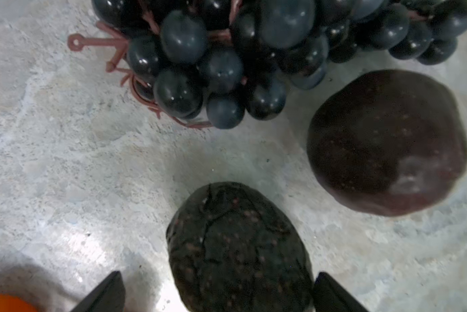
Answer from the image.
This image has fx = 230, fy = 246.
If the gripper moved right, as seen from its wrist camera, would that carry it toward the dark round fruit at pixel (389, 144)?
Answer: Yes.
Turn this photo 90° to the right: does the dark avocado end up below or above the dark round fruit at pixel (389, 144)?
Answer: Above.
